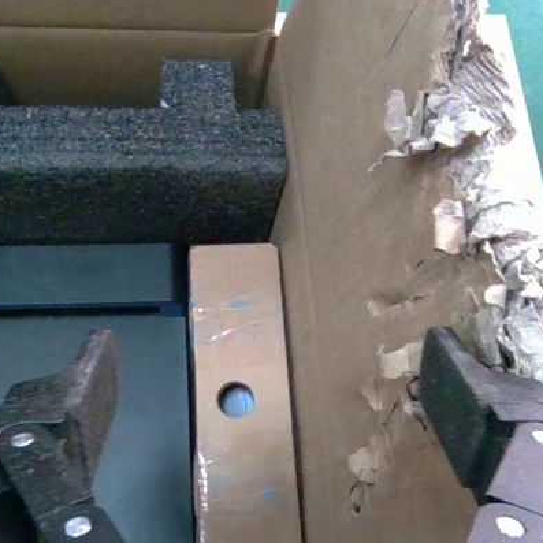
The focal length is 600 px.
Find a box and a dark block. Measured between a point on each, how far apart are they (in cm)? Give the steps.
Box: at (248, 475), depth ≈ 31.3 cm
Dark block: at (34, 174), depth ≈ 31.5 cm
Gap in the image plane ≈ 19.5 cm
Depth gap = 31.5 − 31.3 = 0.2 cm
Straight-line distance = √(gap in the image plane² + depth gap²) = √(19.5² + 0.2²) = 19.5 cm
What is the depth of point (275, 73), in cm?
35.0
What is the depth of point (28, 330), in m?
0.39
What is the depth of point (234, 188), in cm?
33.4
